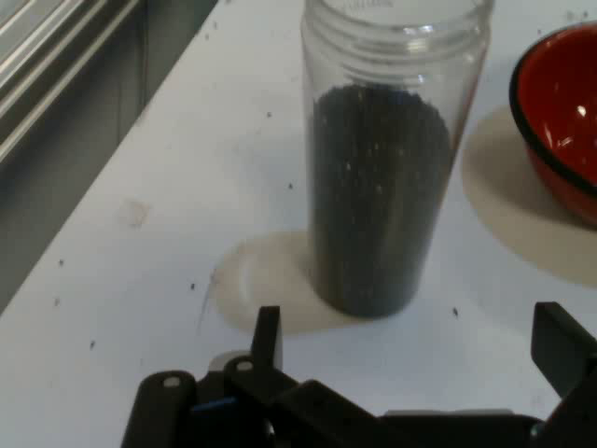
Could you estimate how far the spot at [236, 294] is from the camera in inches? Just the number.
12.7
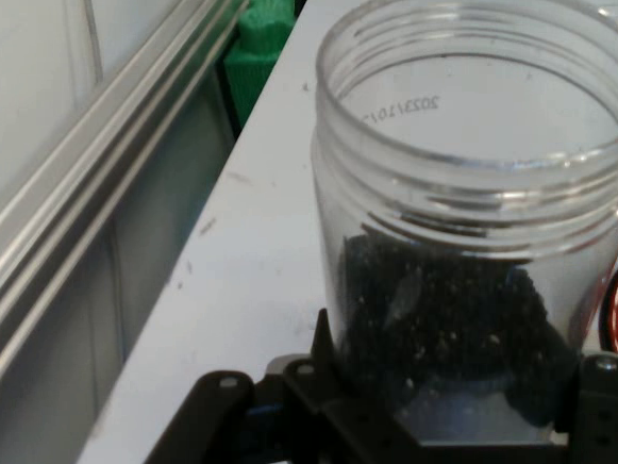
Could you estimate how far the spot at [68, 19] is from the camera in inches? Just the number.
25.1
